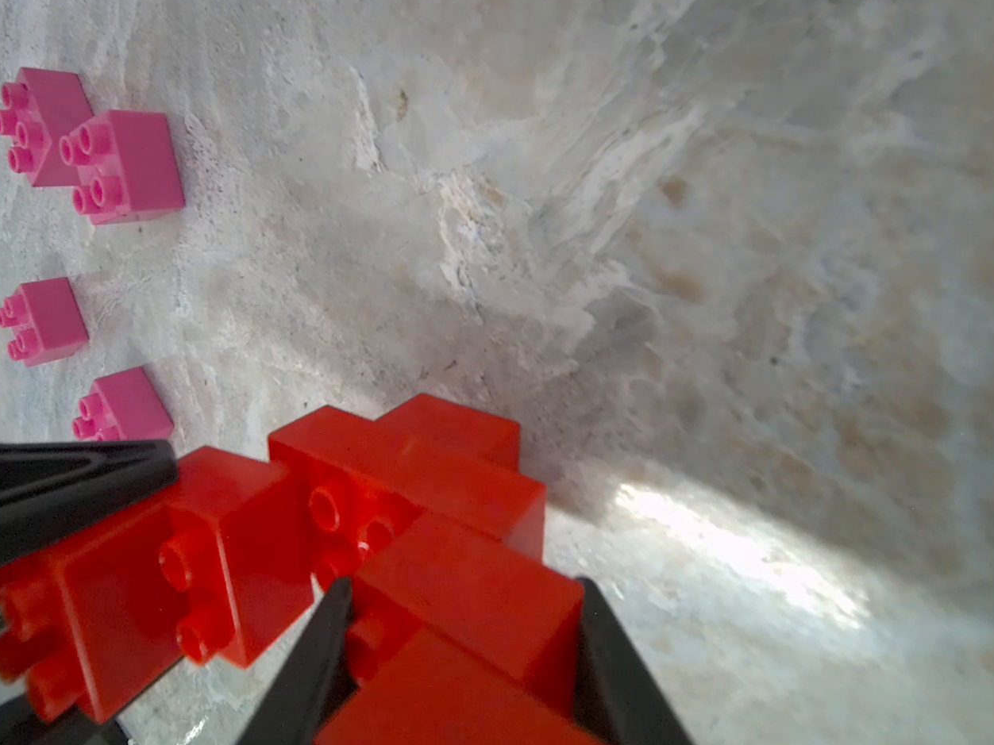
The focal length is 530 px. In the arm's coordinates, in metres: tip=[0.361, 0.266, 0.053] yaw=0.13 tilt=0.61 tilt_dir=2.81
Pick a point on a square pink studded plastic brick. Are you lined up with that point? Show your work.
Square pink studded plastic brick: at (121, 408)
Where the gripper would land if it went straight down: (569, 500)
Gap right in the image ≈ -0.192 m
Gap up in the image ≈ -0.016 m (measured parallel to the ground, though from here the point appears above the landing spot)
Image right, in the arm's axes = (cos(yaw), sin(yaw)) = (cos(0.13), sin(0.13)) = (0.992, 0.130)
Image up, in the arm's axes = (-sin(yaw), cos(yaw)) = (-0.130, 0.992)
Move = gap right × image right + gap up × image up = -0.192 × (0.992, 0.130) + (-0.016) × (-0.130, 0.992) = (-0.188, -0.041) m
Goal = tip + move = (0.361, 0.266) + (-0.188, -0.041) = (0.173, 0.225) m
Distance to move = √((-0.188)² + (-0.041)²) = 0.192 m
Lined up (within 0.02 m)? 0.192 ≥ 0.02, so no
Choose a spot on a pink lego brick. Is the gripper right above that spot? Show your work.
Pink lego brick: at (41, 312)
Where the gripper would land if it went straight down: (569, 500)
Gap right in the image ≈ -0.259 m
Gap up in the image ≈ 0.014 m
Image right, in the arm's axes = (cos(yaw), sin(yaw)) = (cos(0.13), sin(0.13)) = (0.992, 0.130)
Image up, in the arm's axes = (-sin(yaw), cos(yaw)) = (-0.130, 0.992)
Move = gap right × image right + gap up × image up = -0.259 × (0.992, 0.130) + 0.014 × (-0.130, 0.992) = (-0.259, -0.020) m
Goal = tip + move = (0.361, 0.266) + (-0.259, -0.020) = (0.102, 0.246) m
Distance to move = √((-0.259)² + (-0.020)²) = 0.260 m
Lined up (within 0.02 m)? 0.260 ≥ 0.02, so no
